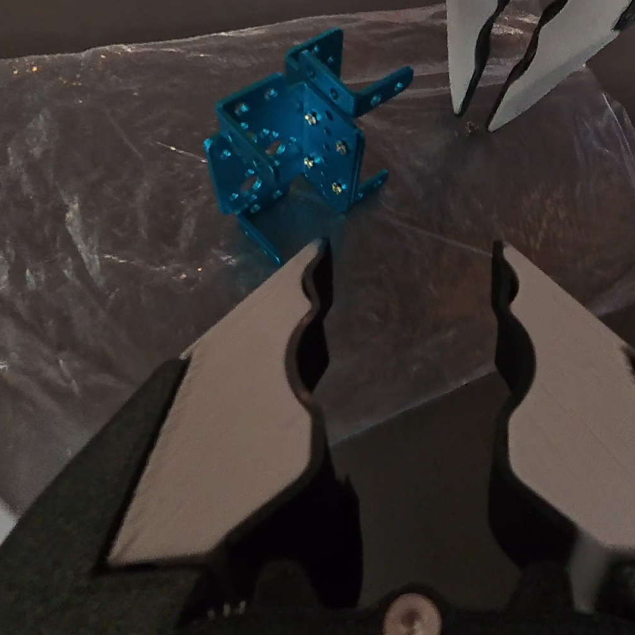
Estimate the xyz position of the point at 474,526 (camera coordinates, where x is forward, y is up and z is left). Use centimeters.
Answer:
(15.9, -6.6, -5.2)

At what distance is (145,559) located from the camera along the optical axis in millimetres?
68

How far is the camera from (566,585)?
0.181ft

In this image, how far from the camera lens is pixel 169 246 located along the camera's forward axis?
0.19 metres

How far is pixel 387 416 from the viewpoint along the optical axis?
170 millimetres

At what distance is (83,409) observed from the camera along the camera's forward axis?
16.9 centimetres

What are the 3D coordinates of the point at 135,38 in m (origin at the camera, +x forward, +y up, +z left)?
(0.220, 0.113, 0.069)

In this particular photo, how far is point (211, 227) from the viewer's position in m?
0.19

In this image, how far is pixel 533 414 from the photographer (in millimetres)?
76

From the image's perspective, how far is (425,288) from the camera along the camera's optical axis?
186mm

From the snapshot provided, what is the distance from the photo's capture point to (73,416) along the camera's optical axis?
0.553ft
